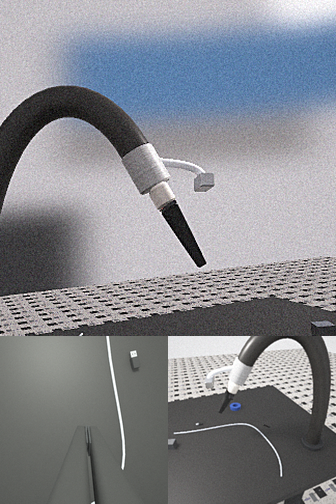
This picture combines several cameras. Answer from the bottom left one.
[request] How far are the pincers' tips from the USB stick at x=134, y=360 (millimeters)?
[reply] 220mm, roughly.
